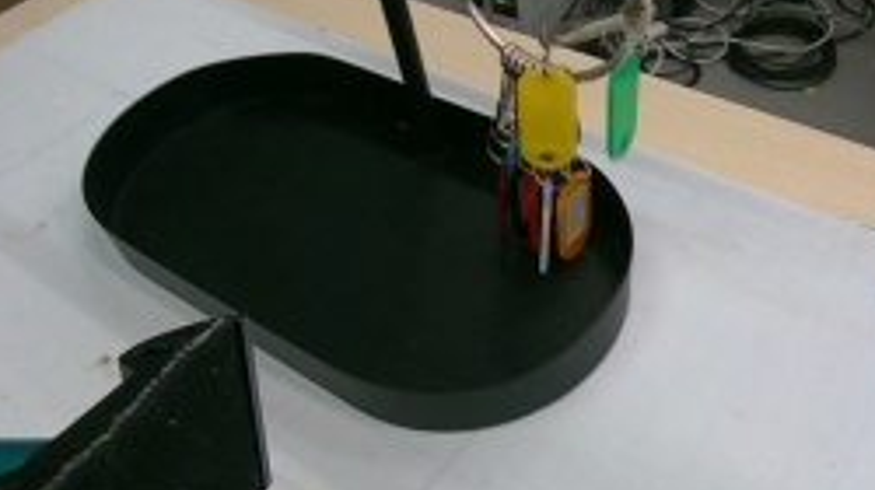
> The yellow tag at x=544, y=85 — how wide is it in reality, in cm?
About 2.2 cm across.
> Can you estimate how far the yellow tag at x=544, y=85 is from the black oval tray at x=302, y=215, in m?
They're about 0.167 m apart.
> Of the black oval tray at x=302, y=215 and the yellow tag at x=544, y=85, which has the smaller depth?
The yellow tag is in front.
